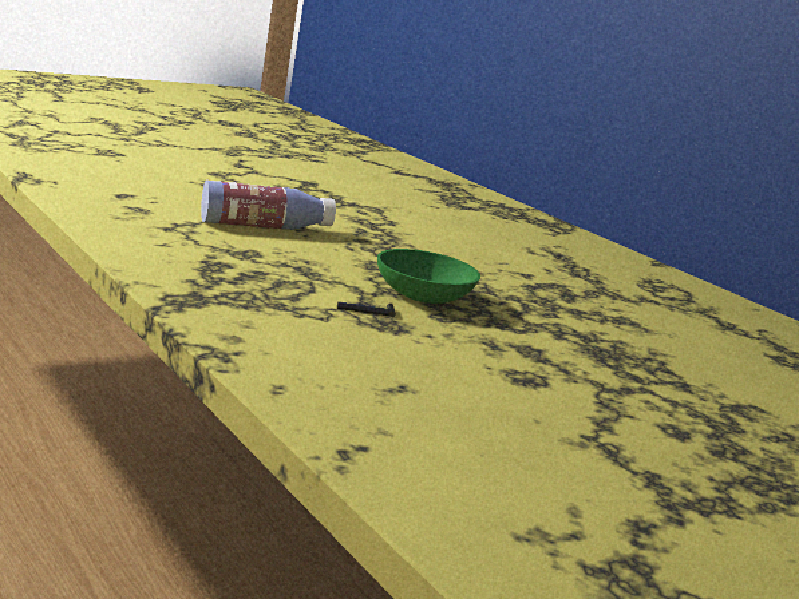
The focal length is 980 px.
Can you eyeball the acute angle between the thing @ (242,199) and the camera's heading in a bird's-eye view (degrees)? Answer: 68
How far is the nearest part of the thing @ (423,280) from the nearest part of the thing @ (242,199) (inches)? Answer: 4.9
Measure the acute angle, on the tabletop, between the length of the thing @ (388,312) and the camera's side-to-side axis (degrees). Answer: 6
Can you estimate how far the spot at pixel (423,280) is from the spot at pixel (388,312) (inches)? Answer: 1.8
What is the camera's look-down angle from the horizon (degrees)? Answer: 19
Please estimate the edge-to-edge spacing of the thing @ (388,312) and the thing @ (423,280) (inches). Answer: 0.9
